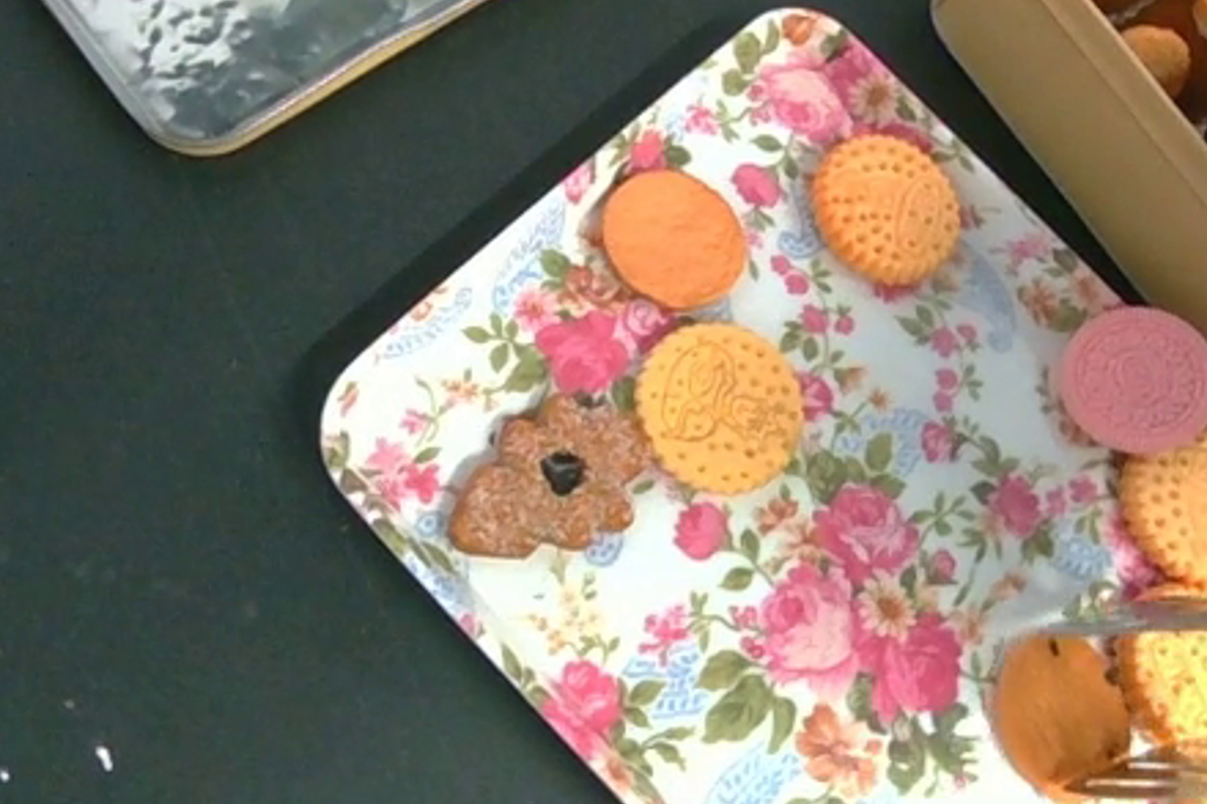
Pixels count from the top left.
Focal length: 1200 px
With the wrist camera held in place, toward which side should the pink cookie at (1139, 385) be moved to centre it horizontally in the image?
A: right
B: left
B
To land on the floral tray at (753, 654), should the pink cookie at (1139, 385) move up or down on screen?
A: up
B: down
B
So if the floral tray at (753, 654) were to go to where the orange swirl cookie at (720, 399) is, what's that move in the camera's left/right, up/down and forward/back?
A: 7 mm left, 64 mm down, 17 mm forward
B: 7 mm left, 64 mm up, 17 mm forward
B
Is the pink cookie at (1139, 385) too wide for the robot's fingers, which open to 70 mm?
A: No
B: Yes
A
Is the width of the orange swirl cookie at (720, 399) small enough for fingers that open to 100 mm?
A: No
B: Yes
B
